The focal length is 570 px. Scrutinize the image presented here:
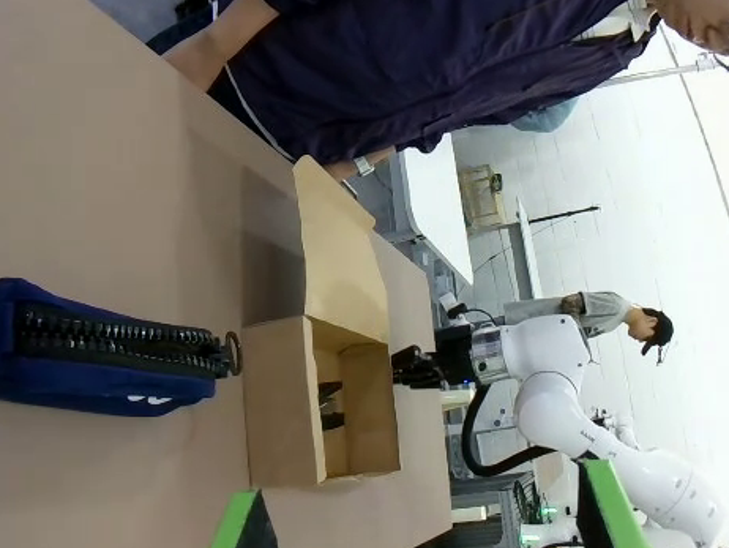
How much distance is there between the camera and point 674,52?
411.2 centimetres

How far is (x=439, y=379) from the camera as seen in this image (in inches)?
35.79

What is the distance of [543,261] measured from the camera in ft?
14.503

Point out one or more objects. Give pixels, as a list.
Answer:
- box (322, 412)

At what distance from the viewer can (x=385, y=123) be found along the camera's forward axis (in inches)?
32.30

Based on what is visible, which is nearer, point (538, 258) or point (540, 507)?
point (540, 507)

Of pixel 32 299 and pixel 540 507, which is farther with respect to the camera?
pixel 540 507

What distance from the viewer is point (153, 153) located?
21.62 inches

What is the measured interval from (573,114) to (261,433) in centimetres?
473.0

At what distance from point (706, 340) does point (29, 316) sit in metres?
4.404

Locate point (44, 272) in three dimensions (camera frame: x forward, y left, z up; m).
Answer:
(0.402, 0.251, 0.006)

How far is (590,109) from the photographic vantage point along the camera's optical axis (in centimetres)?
457.3

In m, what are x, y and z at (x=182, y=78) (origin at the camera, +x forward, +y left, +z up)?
(0.613, 0.211, 0.227)

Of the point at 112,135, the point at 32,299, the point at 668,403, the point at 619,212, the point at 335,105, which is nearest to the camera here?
the point at 32,299

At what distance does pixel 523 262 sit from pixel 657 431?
1683 mm

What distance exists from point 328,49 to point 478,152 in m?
4.468

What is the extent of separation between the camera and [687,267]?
391.3 centimetres

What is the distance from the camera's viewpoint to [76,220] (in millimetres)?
444
